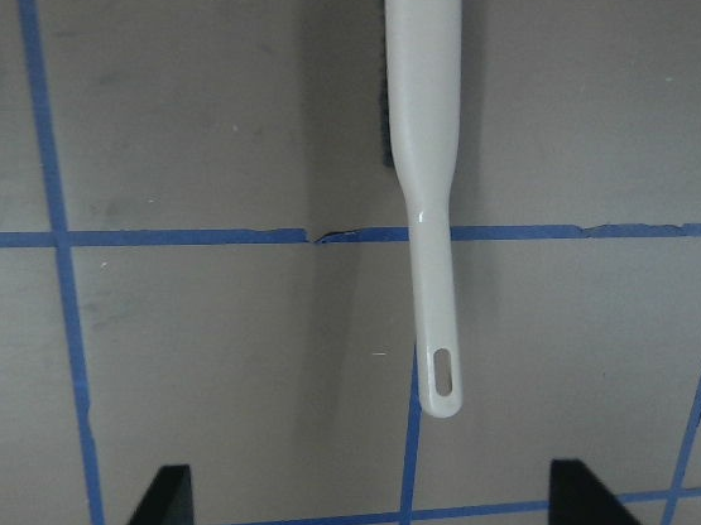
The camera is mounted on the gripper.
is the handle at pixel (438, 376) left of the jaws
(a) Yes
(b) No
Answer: b
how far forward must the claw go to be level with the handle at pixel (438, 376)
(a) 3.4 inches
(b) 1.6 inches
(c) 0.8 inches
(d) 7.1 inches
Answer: d
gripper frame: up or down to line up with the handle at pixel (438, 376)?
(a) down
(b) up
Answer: a
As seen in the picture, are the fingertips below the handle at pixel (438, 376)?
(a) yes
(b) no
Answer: a
